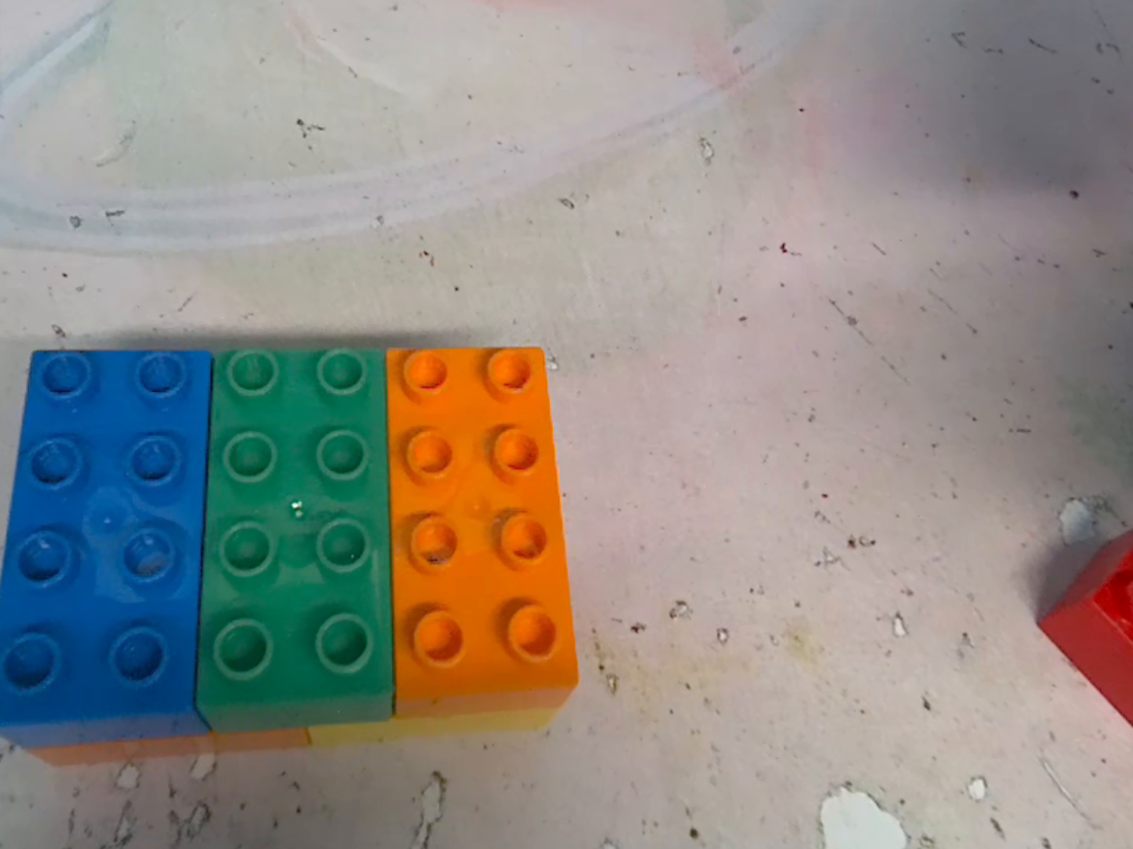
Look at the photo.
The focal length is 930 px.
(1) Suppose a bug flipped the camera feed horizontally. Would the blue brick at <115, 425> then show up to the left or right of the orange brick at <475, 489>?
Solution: Right.
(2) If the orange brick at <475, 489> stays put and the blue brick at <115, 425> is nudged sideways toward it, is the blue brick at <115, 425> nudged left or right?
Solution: Right.
